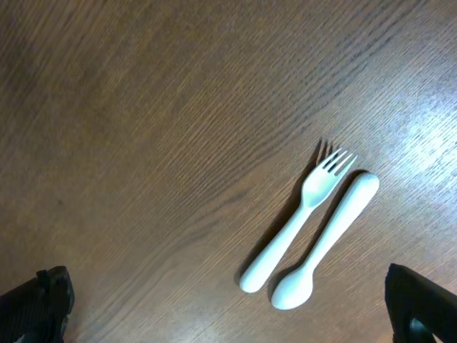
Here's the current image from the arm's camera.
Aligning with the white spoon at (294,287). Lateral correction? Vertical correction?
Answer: right by 0.069 m, down by 0.150 m
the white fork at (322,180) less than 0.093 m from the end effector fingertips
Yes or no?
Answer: no
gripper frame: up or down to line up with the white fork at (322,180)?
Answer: down
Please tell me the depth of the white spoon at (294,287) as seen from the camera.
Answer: 0.291 m
